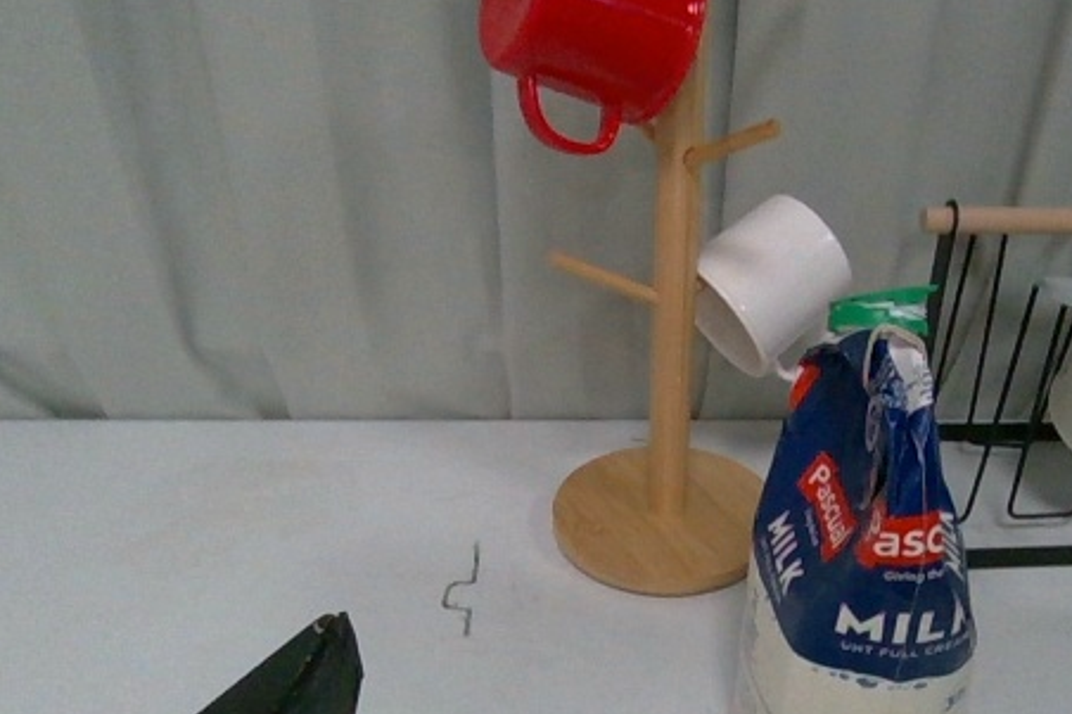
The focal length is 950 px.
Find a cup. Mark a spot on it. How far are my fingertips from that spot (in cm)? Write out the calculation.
Where the fingertips would meet: at (725, 625), depth ≈ 10.2 cm
Cup: at (591, 5), depth ≈ 35.0 cm
Forward = object depth − fingertip depth = 35.0 − 10.2 = 24.8 cm
Right of the fingertips ≈ -2.8 cm
Down from the fingertips ≈ -17.7 cm
Distance = √(forward² + right² + down²) = √(24.8² + (-2.8)² + (-17.7)²) = 30.6 cm
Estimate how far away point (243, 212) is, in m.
0.513
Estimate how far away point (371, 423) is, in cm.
62.3
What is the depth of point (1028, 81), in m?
0.506
